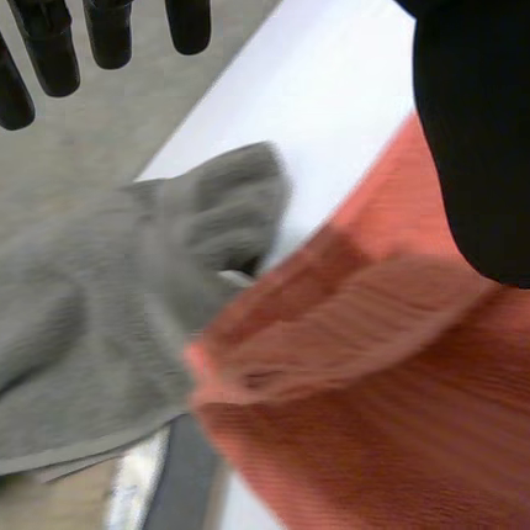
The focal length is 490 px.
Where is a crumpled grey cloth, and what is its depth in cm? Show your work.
Location: (81, 346)
Endpoints: (39, 230), (152, 433)
Size in pixels = sqrt((152 - 39)**2 + (433 - 230)**2) = 232 px
True size ~ 13.9 cm
Depth = focal length * true size / size in pixels = 490 * 13.9 / 232 = 29.4 cm
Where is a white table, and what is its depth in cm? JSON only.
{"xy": [351, 75], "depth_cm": 36.8}
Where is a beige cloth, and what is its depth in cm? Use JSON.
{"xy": [37, 512], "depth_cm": 26.6}
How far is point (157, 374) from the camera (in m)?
0.257
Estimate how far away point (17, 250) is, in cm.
31.4
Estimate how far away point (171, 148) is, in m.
0.623
